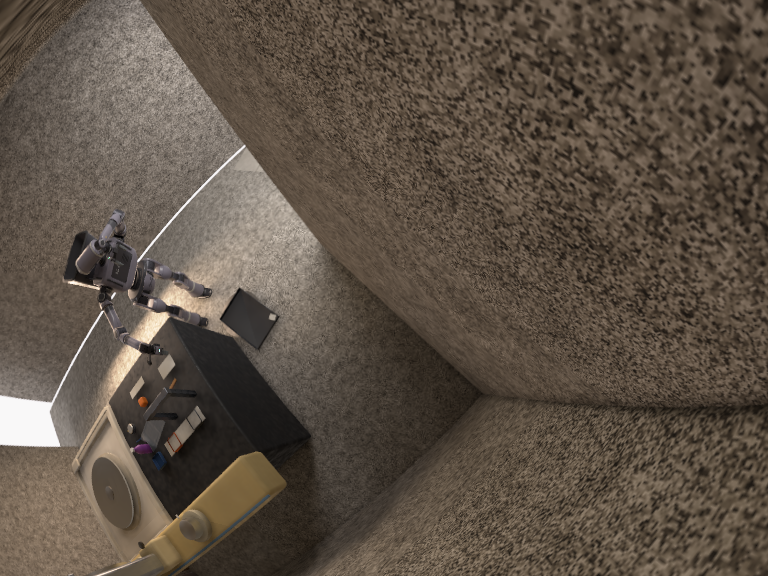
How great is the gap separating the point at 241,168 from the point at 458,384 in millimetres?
3242

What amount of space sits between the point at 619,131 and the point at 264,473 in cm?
182.1

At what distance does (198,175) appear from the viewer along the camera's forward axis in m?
3.276

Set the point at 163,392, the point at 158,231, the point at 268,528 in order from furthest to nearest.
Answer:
the point at 158,231, the point at 268,528, the point at 163,392

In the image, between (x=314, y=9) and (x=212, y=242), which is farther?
(x=212, y=242)

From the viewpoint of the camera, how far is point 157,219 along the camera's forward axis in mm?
3185

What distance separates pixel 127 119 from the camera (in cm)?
213.7

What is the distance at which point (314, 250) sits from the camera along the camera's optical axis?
9.463ft

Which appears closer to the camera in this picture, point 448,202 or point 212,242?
point 448,202

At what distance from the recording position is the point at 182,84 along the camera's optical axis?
92.53 inches

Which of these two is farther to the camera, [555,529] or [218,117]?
[218,117]

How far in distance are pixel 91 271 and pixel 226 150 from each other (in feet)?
7.556

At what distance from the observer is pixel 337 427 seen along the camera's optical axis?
94.01 inches

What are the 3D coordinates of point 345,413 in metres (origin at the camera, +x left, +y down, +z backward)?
(0.302, 0.985, -2.413)

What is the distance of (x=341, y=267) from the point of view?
9.156ft

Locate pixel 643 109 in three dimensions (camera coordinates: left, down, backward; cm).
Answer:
(-16.2, -11.2, -13.6)

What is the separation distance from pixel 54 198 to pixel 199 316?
2.042m

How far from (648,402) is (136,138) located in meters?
3.889

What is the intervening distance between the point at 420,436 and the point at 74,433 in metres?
4.711

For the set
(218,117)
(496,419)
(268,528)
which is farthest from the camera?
(218,117)

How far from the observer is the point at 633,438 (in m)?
0.360

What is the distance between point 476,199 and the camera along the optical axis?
395 millimetres

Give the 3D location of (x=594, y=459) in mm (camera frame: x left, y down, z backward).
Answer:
(-357, 291, -418)
